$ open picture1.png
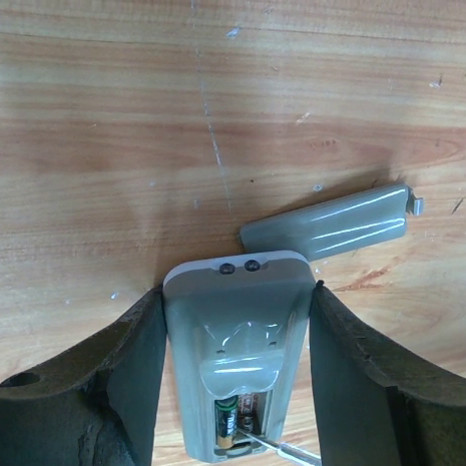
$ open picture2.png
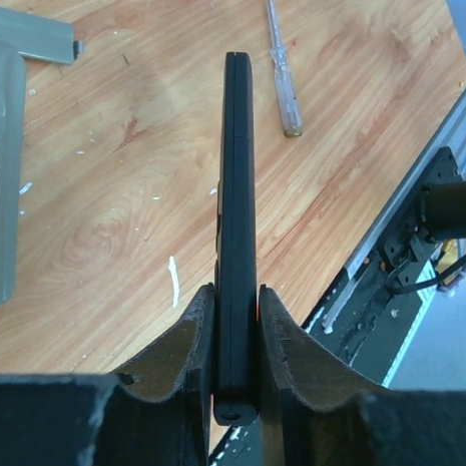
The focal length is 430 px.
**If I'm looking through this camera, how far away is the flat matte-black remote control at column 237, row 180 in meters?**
0.149 metres.

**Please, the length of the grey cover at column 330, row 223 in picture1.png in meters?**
0.064 metres.

